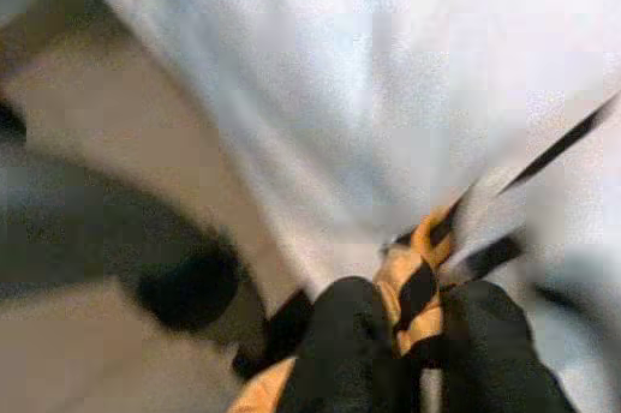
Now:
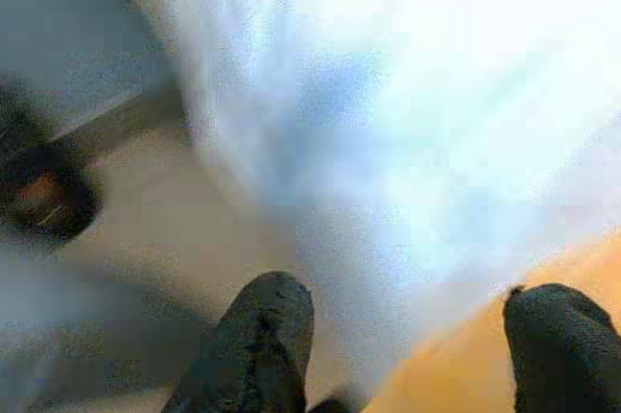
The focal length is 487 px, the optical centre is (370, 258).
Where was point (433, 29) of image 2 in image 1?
out of view
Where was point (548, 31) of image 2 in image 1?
out of view
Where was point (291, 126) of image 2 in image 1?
out of view
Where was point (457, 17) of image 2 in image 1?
out of view
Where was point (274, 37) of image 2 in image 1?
out of view
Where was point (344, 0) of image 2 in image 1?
out of view
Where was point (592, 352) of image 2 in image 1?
on the gripper
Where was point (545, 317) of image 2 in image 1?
on the gripper
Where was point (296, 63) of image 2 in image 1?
out of view
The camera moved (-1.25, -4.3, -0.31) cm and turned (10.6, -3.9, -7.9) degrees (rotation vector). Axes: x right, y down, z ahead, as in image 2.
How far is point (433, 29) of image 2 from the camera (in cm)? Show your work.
In image 1: out of view, so can't triangulate
Depth by eye ≈ 18.2 cm
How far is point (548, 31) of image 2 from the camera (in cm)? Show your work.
In image 1: out of view, so can't triangulate
Depth by eye ≈ 15.8 cm
